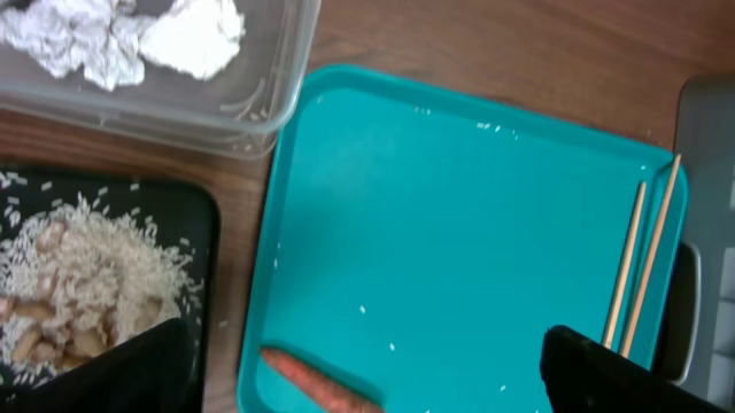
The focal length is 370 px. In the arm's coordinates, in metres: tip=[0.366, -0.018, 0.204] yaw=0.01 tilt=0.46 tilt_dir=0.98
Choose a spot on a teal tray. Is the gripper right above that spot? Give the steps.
Teal tray: at (453, 199)
Where the gripper would land: (297, 229)
Gap right in the picture ≈ 0.135 m
Gap up in the picture ≈ 0.024 m
Picture right, in the arm's axes = (cos(yaw), sin(yaw)) = (cos(0.01), sin(0.01)) = (1.000, 0.010)
Picture up, in the arm's axes = (-sin(yaw), cos(yaw)) = (-0.010, 1.000)
Move = gap right × picture right + gap up × picture up = 0.135 × (1.000, 0.010) + 0.024 × (-0.010, 1.000) = (0.135, 0.025) m
Target = tip + move = (0.366, -0.018) + (0.135, 0.025) = (0.501, 0.007) m
Length of the move = √(0.135² + 0.025²) = 0.137 m
Lined up (within 0.02 m)? 0.137 ≥ 0.02, so no
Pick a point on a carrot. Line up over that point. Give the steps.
Carrot: at (327, 394)
Where the gripper would land: (297, 229)
Gap right in the picture ≈ 0.021 m
Gap up in the picture ≈ -0.129 m
Picture right, in the arm's axes = (cos(yaw), sin(yaw)) = (cos(0.01), sin(0.01)) = (1.000, 0.010)
Picture up, in the arm's axes = (-sin(yaw), cos(yaw)) = (-0.010, 1.000)
Move = gap right × picture right + gap up × picture up = 0.021 × (1.000, 0.010) + (-0.129) × (-0.010, 1.000) = (0.022, -0.129) m
Target = tip + move = (0.366, -0.018) + (0.022, -0.129) = (0.388, -0.147) m
Length of the move = √(0.022² + (-0.129)²) = 0.131 m
Lined up before the move (within 0.02 m)? 0.131 ≥ 0.02, so no
